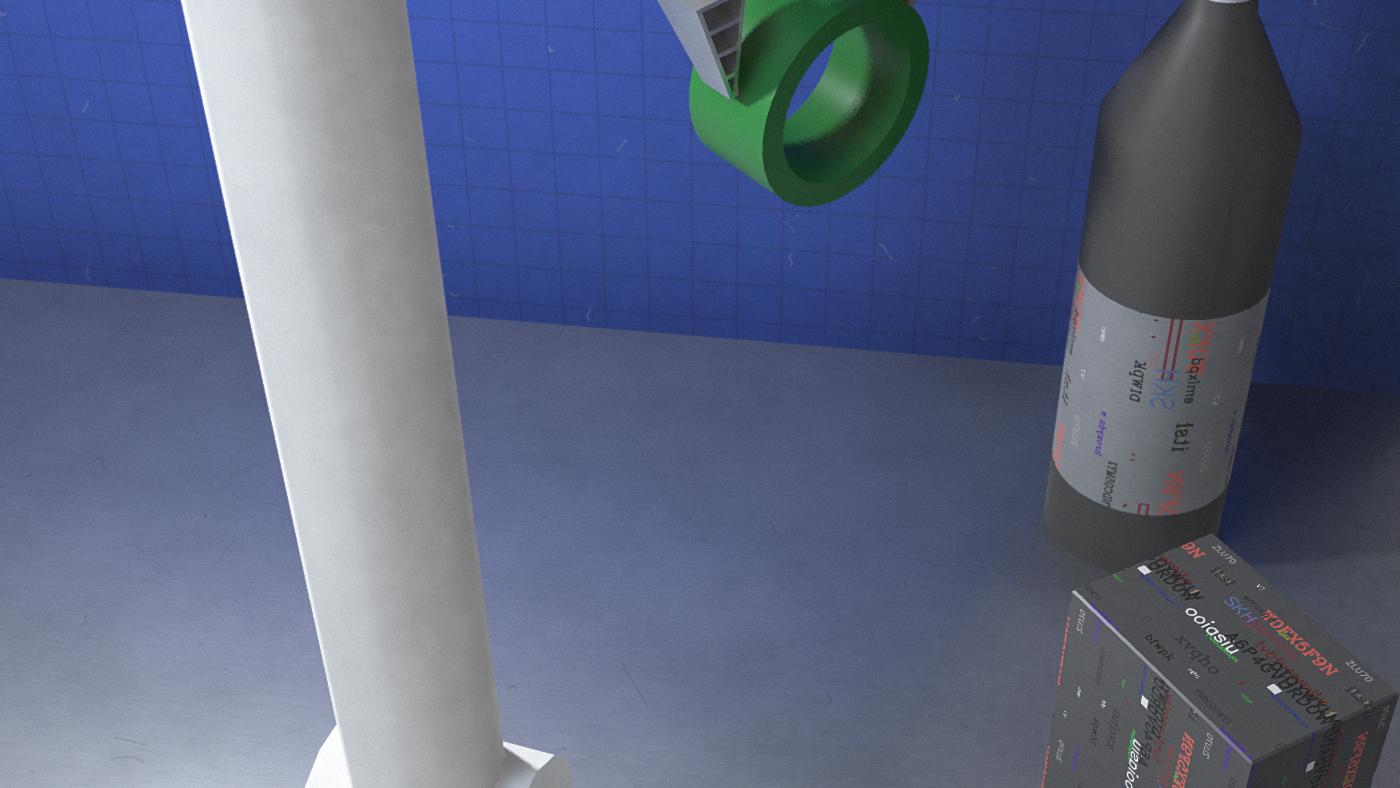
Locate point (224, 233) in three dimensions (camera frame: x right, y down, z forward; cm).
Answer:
(-29.7, -10.0, 117.8)

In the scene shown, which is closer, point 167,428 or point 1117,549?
point 1117,549

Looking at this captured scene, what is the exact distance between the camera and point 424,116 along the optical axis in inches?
43.51

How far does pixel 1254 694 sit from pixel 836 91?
0.361 m

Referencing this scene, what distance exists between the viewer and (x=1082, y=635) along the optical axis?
26.59 inches

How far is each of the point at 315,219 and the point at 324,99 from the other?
2.9 cm

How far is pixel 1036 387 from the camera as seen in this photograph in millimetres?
1064

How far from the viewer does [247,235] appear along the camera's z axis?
1.357 feet

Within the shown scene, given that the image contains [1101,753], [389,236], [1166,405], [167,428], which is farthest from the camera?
[167,428]

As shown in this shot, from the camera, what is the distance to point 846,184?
0.851m

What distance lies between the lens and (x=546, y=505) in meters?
0.984

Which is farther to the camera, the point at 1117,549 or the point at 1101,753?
the point at 1117,549

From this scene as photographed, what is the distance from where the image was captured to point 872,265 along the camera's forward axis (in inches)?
44.12

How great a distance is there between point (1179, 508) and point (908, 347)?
27.4cm

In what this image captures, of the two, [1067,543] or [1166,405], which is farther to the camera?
[1067,543]

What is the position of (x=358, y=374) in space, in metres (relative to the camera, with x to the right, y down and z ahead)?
(-0.078, -0.004, 0.431)

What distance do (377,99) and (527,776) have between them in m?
0.232

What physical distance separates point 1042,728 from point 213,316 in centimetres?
55.5

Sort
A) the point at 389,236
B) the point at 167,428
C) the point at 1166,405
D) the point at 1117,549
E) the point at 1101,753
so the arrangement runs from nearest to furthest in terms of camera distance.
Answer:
1. the point at 389,236
2. the point at 1101,753
3. the point at 1166,405
4. the point at 1117,549
5. the point at 167,428

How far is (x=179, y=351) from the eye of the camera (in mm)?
1096

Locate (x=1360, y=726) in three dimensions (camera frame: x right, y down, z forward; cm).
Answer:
(22.1, 11.1, 63.1)

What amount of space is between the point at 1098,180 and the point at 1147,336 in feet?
0.245

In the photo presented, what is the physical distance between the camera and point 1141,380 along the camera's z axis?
2.855 feet
